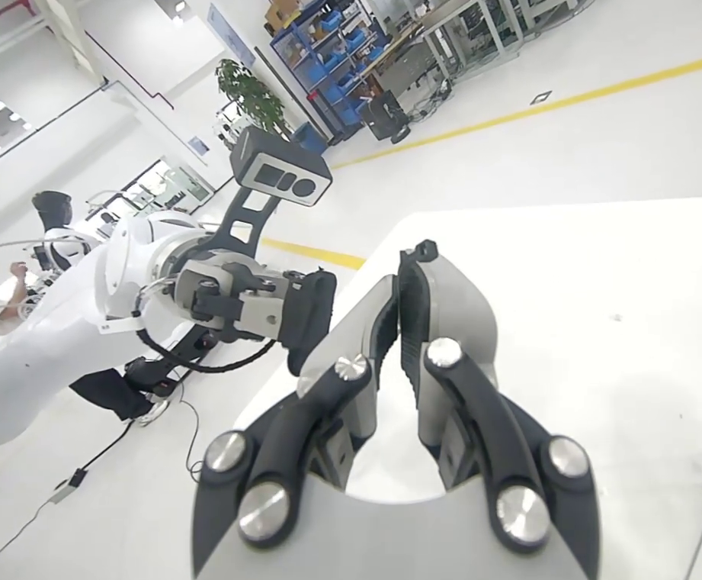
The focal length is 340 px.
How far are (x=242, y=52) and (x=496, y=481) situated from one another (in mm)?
5887

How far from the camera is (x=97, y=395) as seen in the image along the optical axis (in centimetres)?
275.4

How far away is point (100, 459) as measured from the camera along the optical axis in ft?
9.67

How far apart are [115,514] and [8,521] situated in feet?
5.67

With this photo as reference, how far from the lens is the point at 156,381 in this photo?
9.405ft

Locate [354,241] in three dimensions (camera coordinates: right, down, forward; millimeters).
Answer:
(50, -385, 2642)

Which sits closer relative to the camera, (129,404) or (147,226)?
(147,226)

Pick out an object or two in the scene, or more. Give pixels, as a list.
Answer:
- shorter zip tie (689, 571)

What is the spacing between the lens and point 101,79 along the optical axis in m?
6.06

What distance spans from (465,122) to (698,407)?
3069 millimetres

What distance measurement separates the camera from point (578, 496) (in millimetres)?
59

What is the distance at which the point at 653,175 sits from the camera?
45.85 inches

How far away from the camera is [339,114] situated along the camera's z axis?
479.5 centimetres

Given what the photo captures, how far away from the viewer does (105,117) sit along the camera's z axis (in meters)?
6.15

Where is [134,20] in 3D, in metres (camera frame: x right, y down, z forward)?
(-3.423, -4.369, 5.798)

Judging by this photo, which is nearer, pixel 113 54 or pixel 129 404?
pixel 129 404

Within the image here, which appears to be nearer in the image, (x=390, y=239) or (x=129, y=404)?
(x=390, y=239)

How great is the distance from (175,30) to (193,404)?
21.003 ft
